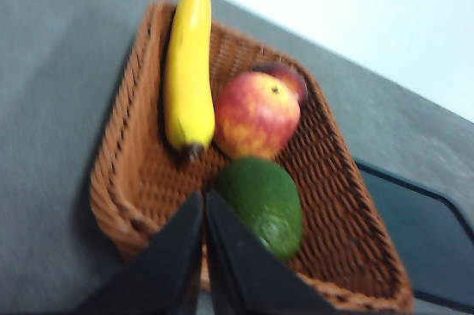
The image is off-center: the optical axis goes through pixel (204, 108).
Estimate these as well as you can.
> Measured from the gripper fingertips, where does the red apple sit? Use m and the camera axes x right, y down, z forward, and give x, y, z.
0.039, -0.025, 0.176
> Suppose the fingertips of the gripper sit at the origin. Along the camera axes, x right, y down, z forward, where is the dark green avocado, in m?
0.034, 0.027, 0.106
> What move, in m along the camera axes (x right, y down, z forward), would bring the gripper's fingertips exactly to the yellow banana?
-0.014, -0.065, 0.198
